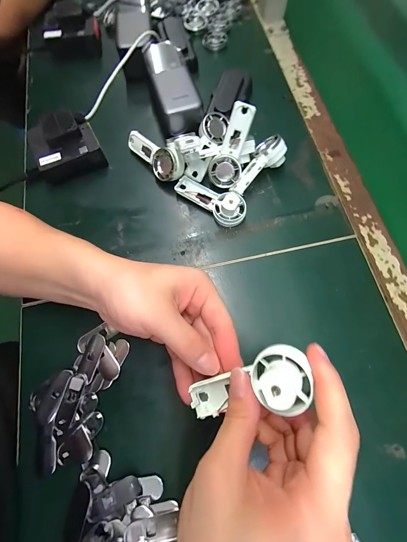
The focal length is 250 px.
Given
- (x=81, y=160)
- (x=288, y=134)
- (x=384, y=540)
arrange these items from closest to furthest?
(x=384, y=540), (x=81, y=160), (x=288, y=134)

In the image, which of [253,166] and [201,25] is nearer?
[253,166]

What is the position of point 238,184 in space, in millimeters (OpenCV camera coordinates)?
(44, -111, 314)

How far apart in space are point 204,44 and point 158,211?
323mm

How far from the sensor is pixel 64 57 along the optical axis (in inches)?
16.17

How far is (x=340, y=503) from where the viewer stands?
122 mm

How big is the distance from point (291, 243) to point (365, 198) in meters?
0.118

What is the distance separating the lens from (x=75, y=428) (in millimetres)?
257

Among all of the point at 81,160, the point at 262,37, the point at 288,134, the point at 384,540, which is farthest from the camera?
the point at 262,37

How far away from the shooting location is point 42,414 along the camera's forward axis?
26.1cm

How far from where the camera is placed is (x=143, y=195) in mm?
329

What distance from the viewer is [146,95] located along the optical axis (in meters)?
0.361

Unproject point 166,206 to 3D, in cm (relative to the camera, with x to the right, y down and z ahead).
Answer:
(-4.7, -8.4, 32.4)

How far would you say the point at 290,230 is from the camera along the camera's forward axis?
0.312 meters

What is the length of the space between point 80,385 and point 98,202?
21.7 cm

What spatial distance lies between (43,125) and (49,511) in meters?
0.408

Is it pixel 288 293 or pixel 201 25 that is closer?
pixel 288 293

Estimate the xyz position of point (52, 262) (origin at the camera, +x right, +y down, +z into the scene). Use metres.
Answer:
(-0.130, -0.008, 0.223)

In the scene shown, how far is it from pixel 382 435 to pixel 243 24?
24.81 inches

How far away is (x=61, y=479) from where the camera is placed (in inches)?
9.86

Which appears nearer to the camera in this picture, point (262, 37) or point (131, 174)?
point (131, 174)

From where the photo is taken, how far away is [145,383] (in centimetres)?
27.0

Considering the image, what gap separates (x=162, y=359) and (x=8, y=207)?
230 millimetres
